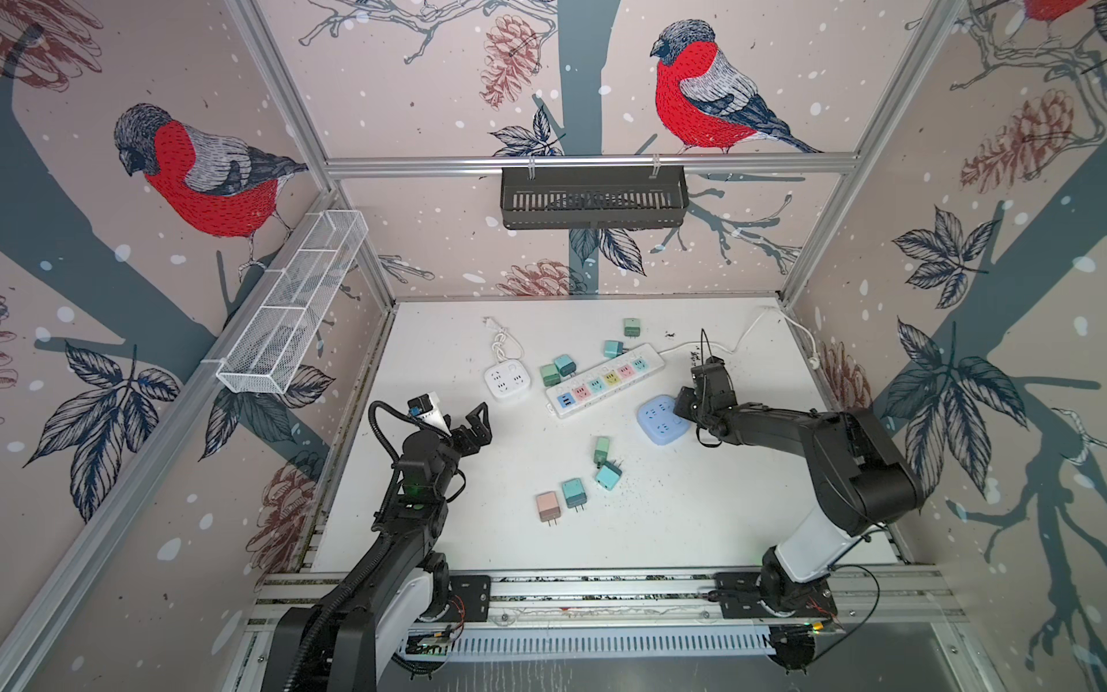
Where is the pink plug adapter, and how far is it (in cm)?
(549, 508), 83.3 cm
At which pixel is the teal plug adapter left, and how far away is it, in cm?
(566, 367), 105.5 cm
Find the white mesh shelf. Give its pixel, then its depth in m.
(253, 365), 0.701 m
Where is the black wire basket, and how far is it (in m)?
(546, 200), 1.079 m
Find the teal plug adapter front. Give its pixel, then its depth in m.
(576, 496), 0.842 m
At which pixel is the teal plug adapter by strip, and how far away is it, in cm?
(612, 349), 109.0 cm
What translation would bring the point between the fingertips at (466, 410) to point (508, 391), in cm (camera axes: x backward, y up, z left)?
-13.8, 2.0, -6.7
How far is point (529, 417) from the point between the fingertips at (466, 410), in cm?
17.4
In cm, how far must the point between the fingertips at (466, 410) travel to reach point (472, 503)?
19.4
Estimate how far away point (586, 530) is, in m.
0.83
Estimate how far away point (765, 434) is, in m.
0.62
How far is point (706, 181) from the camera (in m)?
1.00
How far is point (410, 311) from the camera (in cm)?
122.5
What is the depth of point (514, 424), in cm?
97.7
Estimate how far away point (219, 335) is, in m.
0.68
